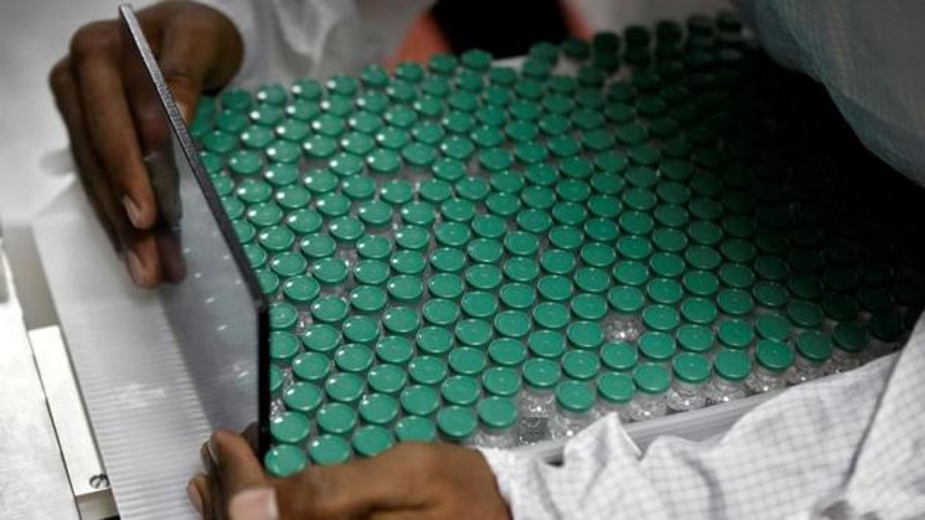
is pixel column 307, row 209 closer than 200 cm to the camera
A: Yes B: No
A
please estimate depth for the vial at pixel column 536, row 400
A: 71 cm B: 139 cm
A
I want to know how far pixel column 874, row 47 is from the vial at pixel column 536, row 400.
A: 20 cm B: 38 cm
A
Pixel column 874, row 47 and pixel column 238, row 40: how much farther off is the second one?
A: 15 cm B: 26 cm C: 8 cm
A
How far does pixel column 611, row 207 lie from the point of view of this shot?
A: 79 cm B: 52 cm C: 23 cm D: 35 cm
A
